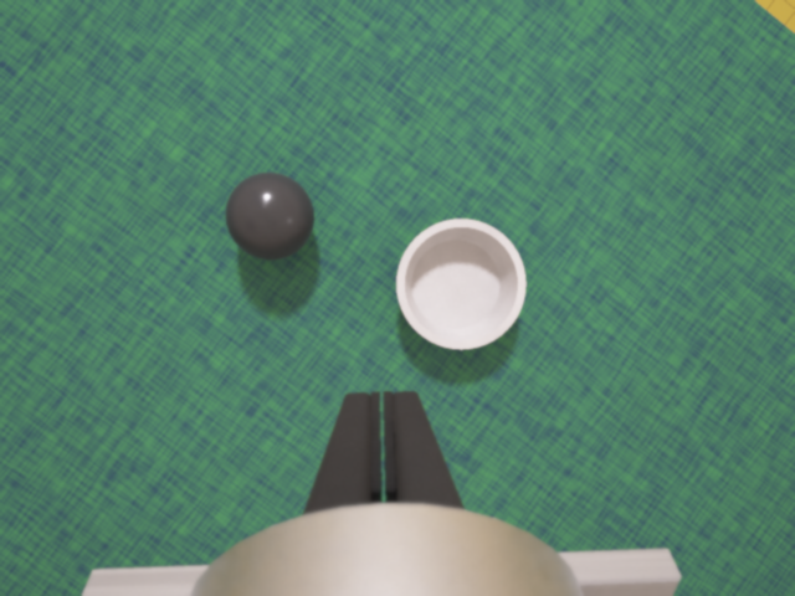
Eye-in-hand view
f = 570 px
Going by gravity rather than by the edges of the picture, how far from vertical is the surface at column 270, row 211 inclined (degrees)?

81°

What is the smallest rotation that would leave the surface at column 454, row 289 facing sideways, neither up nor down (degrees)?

90°

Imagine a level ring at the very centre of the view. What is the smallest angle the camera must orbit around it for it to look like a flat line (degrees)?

87°

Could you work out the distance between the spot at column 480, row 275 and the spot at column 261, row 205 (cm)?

14.4 centimeters

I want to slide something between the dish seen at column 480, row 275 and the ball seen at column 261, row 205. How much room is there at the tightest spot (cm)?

5.6 centimeters

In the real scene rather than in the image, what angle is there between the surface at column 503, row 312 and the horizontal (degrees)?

73°

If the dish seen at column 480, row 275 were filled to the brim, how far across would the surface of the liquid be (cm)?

7.0 centimeters

